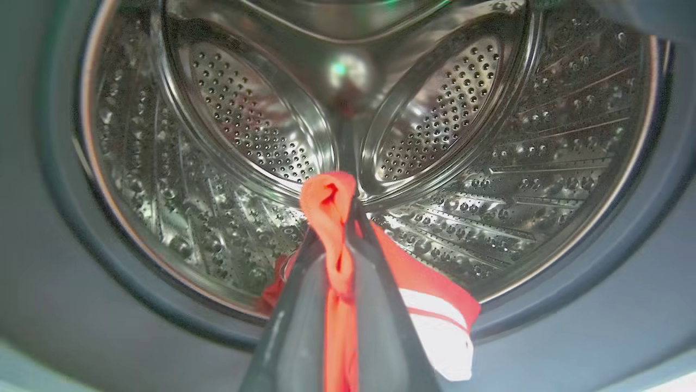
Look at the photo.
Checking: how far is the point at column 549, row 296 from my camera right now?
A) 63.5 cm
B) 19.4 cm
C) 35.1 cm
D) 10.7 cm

B

